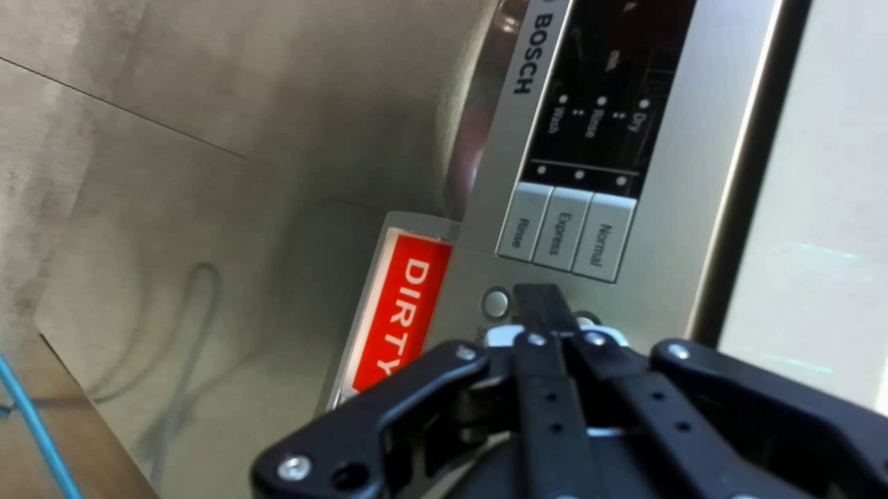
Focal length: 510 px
Sweeping a sheet leftward across the whole view, which ends up covered first: the Express button at (x=564, y=229) or the red DIRTY sign?
The Express button
If the Express button at (x=564, y=229) is dragged toward the red DIRTY sign, which side of the Express button at (x=564, y=229) trails, right or left?
Right
